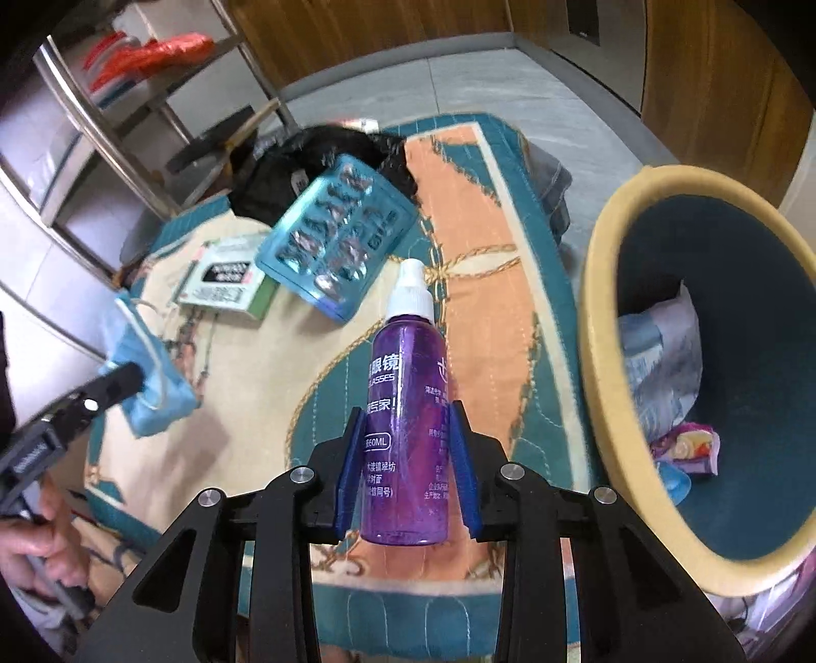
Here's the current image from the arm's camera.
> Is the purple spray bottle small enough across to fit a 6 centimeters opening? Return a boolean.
True
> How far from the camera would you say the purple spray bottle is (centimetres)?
10.2 centimeters.
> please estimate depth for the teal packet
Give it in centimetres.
16.9 centimeters.
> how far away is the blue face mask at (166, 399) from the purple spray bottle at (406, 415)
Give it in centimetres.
13.7 centimeters.
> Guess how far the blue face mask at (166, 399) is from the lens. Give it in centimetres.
13.2 centimeters.
